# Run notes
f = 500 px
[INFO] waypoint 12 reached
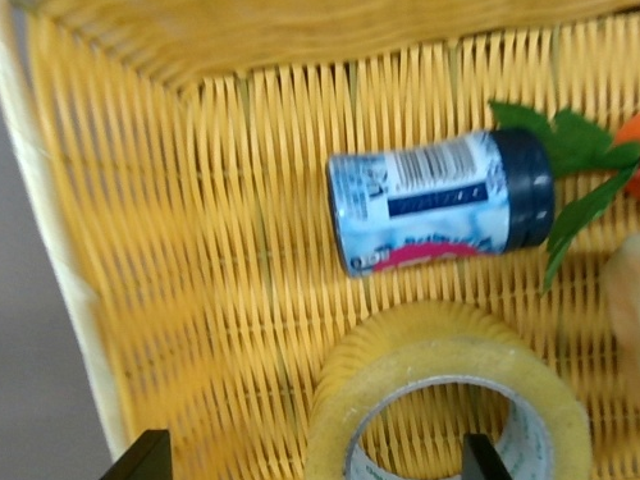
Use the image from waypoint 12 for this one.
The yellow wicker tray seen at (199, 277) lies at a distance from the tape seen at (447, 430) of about 0.137 m.
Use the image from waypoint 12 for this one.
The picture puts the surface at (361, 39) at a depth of 0.193 m.
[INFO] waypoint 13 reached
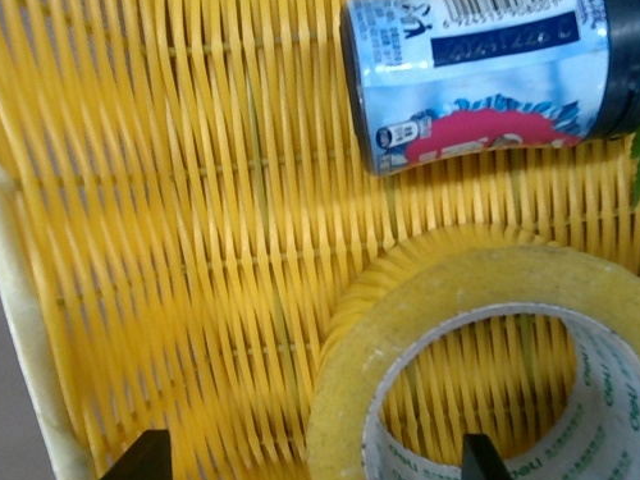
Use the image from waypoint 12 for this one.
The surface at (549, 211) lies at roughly 0.171 m from the camera.
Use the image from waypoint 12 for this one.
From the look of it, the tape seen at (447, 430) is 0.231 m from the camera.
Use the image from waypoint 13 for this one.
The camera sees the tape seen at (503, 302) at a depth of 0.122 m.
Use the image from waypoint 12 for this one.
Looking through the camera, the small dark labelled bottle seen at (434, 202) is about 0.171 m away.
